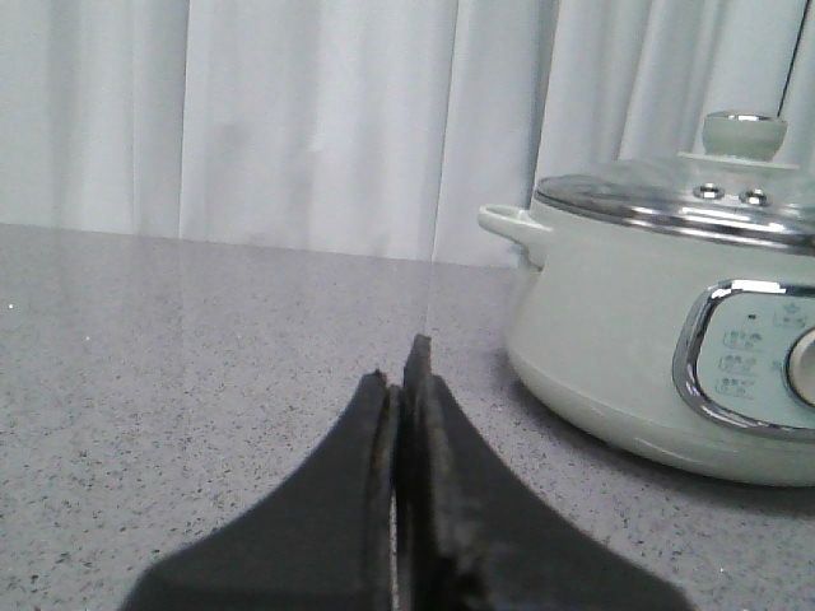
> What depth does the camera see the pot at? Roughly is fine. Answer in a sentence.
The camera is separated from the pot by 31 centimetres.
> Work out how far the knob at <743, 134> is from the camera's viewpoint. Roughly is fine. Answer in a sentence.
The range from the camera to the knob at <743, 134> is 37 centimetres.
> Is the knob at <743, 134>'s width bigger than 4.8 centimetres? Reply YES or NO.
NO
